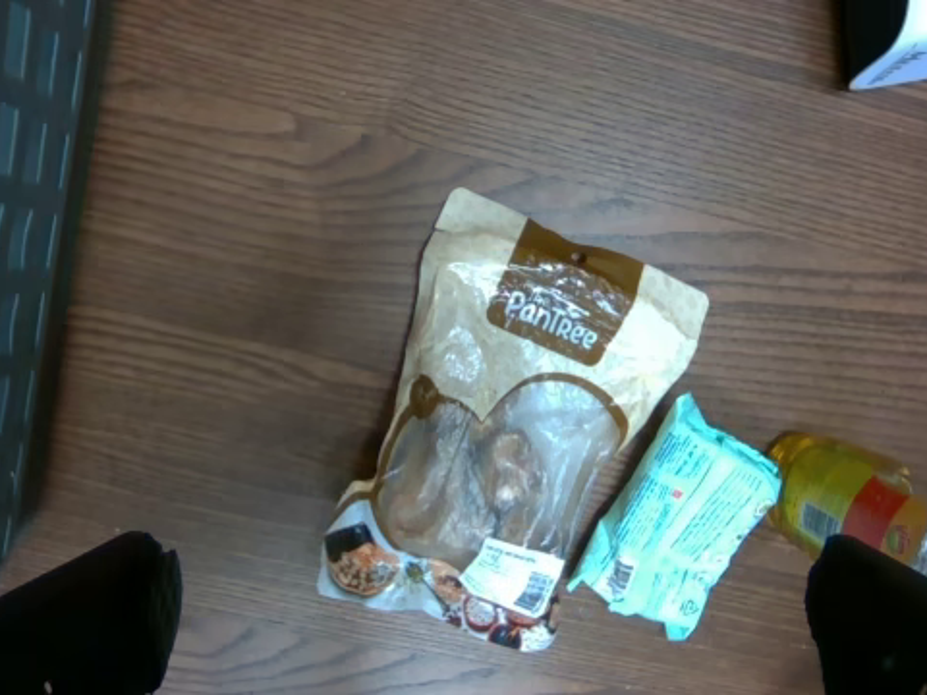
Query: How far apart are the fingertips and the white barcode scanner (mm)? Leave out the unit.
Result: 340
Query: On which side, left or right, of the fingers is the PanTree snack bag @ (557, 327)?
Result: right
Query: Please estimate the fingertips' distance from the teal packet. (Unit: mm) Leave out the unit.
Result: 273
Query: find the forward offset of the PanTree snack bag @ (557, 327) from the fingertips along the gripper's pointing direction
(Unit: mm) Leave out the unit.
Result: 232
